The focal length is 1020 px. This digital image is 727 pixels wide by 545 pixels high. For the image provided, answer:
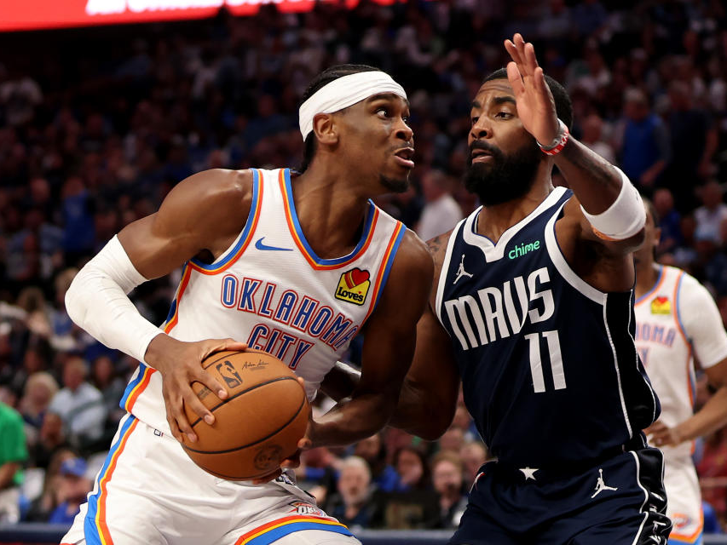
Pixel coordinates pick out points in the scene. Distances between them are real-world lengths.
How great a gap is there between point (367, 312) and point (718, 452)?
449 cm

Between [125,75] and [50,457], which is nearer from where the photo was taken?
[50,457]

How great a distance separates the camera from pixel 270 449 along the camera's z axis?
3.13m

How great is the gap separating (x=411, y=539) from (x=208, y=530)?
331cm

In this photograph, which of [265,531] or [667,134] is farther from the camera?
[667,134]

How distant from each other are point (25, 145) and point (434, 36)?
22.6 feet

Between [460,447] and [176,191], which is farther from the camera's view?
[460,447]

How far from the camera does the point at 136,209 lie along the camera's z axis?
13.4 m

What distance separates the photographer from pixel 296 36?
15.9 metres

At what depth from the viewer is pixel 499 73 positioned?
3.88 meters

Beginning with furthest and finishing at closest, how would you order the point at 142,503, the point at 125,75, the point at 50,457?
the point at 125,75 → the point at 50,457 → the point at 142,503

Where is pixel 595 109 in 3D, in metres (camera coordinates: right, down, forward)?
(2.73, -1.92, 11.97)

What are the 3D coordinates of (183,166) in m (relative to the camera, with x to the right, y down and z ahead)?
(-2.58, -1.52, 14.69)

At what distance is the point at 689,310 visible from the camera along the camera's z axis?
5.62 meters

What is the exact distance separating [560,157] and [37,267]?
11.4 metres

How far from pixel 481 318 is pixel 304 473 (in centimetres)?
504

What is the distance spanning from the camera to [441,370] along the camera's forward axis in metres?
4.00

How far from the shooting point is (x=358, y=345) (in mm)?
9869

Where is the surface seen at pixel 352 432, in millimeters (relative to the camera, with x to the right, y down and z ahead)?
(-40, 574, 3667)

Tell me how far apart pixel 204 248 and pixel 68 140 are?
13242 mm

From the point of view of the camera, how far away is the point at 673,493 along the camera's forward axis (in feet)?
18.2

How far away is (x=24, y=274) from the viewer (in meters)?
13.4

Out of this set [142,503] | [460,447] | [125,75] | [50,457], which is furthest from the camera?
[125,75]
